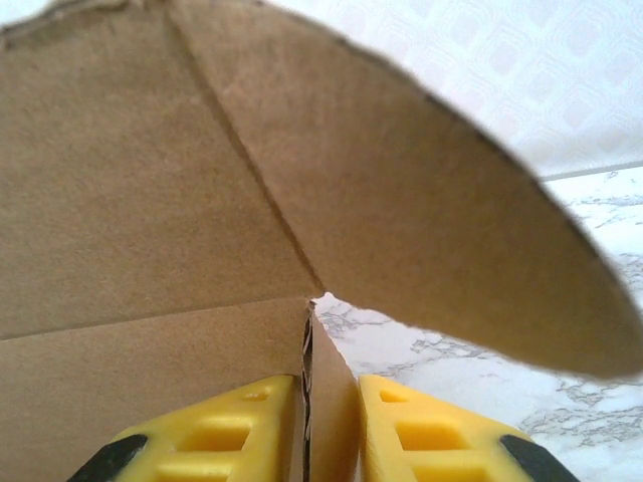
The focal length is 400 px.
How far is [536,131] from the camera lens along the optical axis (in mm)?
407

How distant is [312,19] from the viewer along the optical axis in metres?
0.375

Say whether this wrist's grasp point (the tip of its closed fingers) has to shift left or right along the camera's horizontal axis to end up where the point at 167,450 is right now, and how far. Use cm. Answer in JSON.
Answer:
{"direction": "left", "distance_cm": 2.4}

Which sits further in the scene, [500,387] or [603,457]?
[500,387]

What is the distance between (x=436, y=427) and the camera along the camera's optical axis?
0.230 ft

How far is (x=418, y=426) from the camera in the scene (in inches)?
2.77

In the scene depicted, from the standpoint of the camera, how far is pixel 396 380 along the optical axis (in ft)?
0.929

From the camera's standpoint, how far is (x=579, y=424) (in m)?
0.224

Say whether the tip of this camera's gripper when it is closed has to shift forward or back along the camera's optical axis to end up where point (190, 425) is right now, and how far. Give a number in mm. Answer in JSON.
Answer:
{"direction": "back", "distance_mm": 24}

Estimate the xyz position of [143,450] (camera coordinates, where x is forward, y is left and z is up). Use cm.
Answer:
(6.0, 2.7, -3.2)

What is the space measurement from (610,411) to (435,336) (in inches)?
4.42

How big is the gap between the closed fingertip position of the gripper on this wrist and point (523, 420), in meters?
0.199

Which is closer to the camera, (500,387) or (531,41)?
(500,387)

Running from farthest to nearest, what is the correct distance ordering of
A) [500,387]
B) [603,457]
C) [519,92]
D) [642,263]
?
[519,92] > [642,263] > [500,387] > [603,457]

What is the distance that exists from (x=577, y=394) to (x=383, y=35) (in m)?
0.334

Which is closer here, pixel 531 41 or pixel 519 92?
pixel 531 41

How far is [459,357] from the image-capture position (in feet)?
0.922

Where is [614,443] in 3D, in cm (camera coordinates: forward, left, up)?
(21.2, -15.9, -10.8)

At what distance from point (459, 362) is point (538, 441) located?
0.067 m

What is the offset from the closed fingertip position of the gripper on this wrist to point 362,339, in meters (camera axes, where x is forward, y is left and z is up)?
(0.228, -0.033, -0.042)

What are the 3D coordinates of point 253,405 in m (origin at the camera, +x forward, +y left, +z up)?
(0.075, 0.013, -0.031)

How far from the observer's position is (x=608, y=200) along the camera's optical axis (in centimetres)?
35.5

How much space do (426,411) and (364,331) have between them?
25.8 cm

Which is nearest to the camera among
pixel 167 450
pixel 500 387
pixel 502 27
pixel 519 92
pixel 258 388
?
pixel 167 450

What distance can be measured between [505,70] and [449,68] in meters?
0.052

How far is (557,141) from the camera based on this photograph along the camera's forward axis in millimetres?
410

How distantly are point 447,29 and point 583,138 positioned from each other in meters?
0.182
